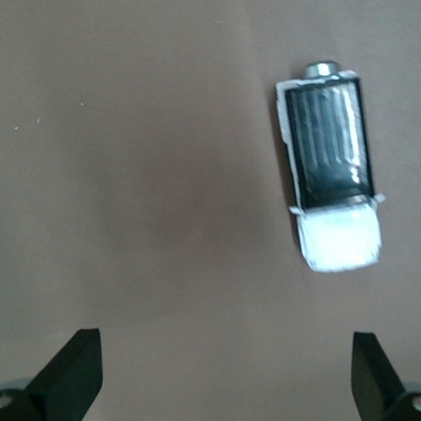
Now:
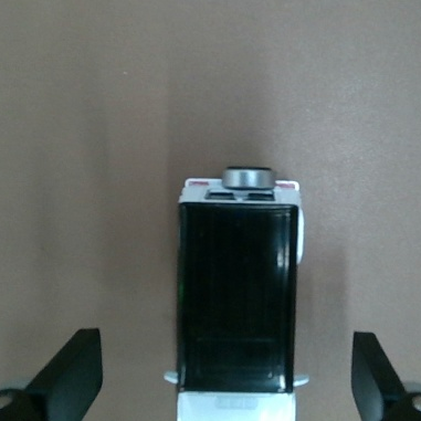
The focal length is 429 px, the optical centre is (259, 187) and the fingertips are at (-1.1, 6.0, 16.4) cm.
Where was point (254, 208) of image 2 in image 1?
[329, 84]
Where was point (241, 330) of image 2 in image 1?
[337, 164]
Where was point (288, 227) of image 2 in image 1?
[354, 92]
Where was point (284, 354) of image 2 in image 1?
[365, 176]
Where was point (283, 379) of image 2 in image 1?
[366, 192]
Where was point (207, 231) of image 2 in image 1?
[304, 105]
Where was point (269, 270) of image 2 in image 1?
[346, 123]
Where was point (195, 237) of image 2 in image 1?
[297, 110]
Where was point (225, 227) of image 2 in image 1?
[313, 101]
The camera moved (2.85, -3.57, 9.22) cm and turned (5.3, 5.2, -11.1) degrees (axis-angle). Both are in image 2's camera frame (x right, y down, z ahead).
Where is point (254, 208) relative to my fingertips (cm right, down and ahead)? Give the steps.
In image 1: (329, 84)
Lens distortion: small
Without the rotation = (329, 84) rotated by (-5.3, -5.2, 11.1) degrees = (303, 137)
Shift in y = 137 - 208 = -71 px
Pixels from centre = 137 - 187 = -50 px
Depth = (focal length · move down - pixels from centre · move ahead) / shift = (429 · (-3.57) - (-50) · 9.22) / (-71) = (-1531.53 - (-461)) / (-71) = -1070.53 / (-71) = 15.1 cm
Right of the camera = (x - centre x) · depth / focal length = (254 - 259) · 15.1 / 429 = -0.2 cm
Down from the camera = (y - centre y) · depth / focal length = (208 - 187) · 15.1 / 429 = 0.7 cm
From the fingertips = (right, down, depth) - fingertips = (-0.2, 0.7, 15.1) - (-1.1, 6.0, 16.4) = (0.9, -5.3, -1.3) cm
Between the fingers? no
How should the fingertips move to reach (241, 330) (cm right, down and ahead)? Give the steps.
In image 1: (337, 164)
Lens distortion: small
Without the rotation = (337, 164) rotated by (-5.3, -5.2, 11.1) degrees = (297, 215)
Shift in y = 215 - 330 = -115 px
Pixels from centre = 215 - 187 = 28 px
Depth = (focal length · move down - pixels from centre · move ahead) / shift = (429 · (-3.57) - 28 · 9.22) / (-115) = (-1531.53 - 258.16) / (-115) = -1789.69 / (-115) = 15.6 cm
Right of the camera = (x - centre x) · depth / focal length = (241 - 259) · 15.6 / 429 = -0.7 cm
Down from the camera = (y - centre y) · depth / focal length = (330 - 187) · 15.6 / 429 = 5.2 cm
From the fingertips = (right, down, depth) - fingertips = (-0.7, 5.2, 15.6) - (-1.1, 6.0, 16.4) = (0.4, -0.8, -0.8) cm
Between the fingers? yes
